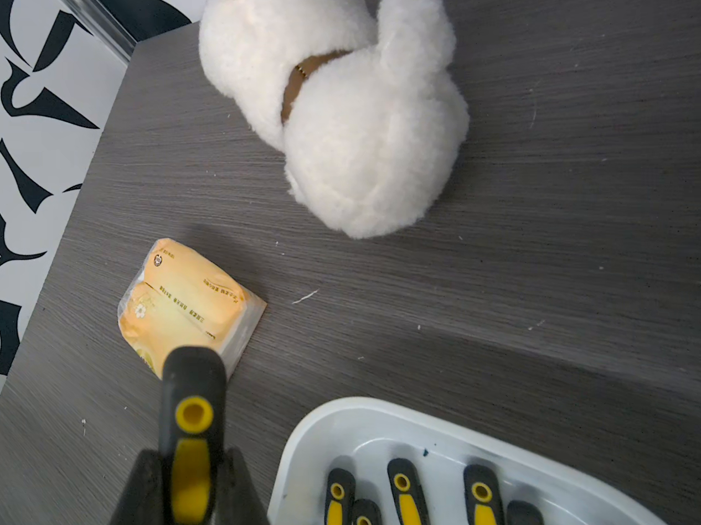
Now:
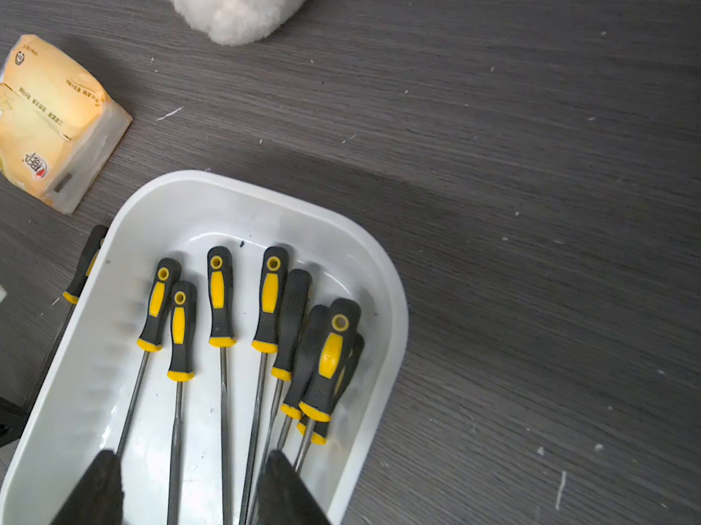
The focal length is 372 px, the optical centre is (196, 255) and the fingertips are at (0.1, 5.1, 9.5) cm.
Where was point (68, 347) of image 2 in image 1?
out of view
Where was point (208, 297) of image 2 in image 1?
[399, 524]
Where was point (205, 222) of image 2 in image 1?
[375, 430]
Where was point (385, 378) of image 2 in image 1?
out of view
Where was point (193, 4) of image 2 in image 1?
[329, 215]
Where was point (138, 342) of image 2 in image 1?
out of view
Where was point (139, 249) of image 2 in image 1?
[307, 466]
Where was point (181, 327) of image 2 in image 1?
out of view
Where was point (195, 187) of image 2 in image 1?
[369, 413]
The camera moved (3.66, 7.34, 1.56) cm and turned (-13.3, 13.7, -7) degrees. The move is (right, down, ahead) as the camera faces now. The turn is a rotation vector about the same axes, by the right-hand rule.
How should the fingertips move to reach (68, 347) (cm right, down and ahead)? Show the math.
Match in image 1: out of view, so can't triangulate
Depth by eye ≈ 21.7 cm
Right of the camera ≈ -7.4 cm
Down from the camera ≈ 5.0 cm
From the fingertips = (right, down, depth) - fingertips = (-7.4, 5.0, 21.7) - (0.1, 5.1, 9.5) = (-7.5, -0.1, 12.2) cm
Is that point where the fingertips would close? no
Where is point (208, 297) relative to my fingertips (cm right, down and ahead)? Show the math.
Match in image 1: (399, 524)
Lens distortion: small, but non-square pixels can throw off triangulation
Depth by eye ≈ 25.8 cm
Right of the camera = (x - centre x) × depth / focal length = (208 - 196) × 25.8 / 372 = 0.8 cm
Down from the camera = (y - centre y) × depth / focal length = (297 - 255) × 25.8 / 372 = 2.9 cm
From the fingertips = (right, down, depth) - fingertips = (0.8, 2.9, 25.8) - (0.1, 5.1, 9.5) = (0.7, -2.2, 16.3) cm
Is that point where the fingertips would close? no
